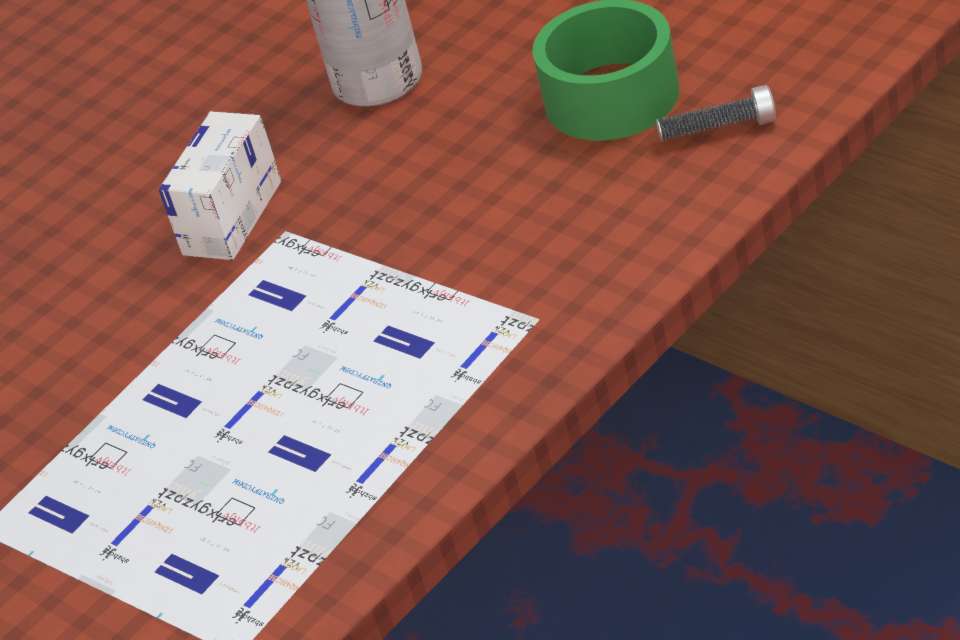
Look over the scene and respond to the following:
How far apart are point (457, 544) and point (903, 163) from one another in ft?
2.666

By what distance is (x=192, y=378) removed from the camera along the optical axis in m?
1.485

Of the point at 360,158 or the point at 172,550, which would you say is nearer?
the point at 172,550

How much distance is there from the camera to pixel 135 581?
1.365m

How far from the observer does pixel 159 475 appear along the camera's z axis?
1426 mm

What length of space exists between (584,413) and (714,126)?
24.9cm

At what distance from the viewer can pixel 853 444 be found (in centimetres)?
230.4

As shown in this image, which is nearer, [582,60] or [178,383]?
[178,383]

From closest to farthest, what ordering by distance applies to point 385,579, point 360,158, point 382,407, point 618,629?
1. point 385,579
2. point 382,407
3. point 360,158
4. point 618,629

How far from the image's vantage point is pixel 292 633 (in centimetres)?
131.2

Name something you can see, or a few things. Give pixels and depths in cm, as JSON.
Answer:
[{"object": "bolt", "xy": [721, 115], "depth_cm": 155.0}]

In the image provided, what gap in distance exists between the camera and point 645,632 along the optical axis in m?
2.181

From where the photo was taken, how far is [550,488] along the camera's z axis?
233.9 centimetres

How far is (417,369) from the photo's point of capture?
57.12 inches

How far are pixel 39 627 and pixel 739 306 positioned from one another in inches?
43.87

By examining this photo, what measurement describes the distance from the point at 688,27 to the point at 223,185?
0.354 m

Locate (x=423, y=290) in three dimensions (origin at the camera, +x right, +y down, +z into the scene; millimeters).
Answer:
(-36, -19, 1504)

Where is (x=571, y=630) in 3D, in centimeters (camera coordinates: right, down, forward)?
(8.5, 28.9, 220.0)
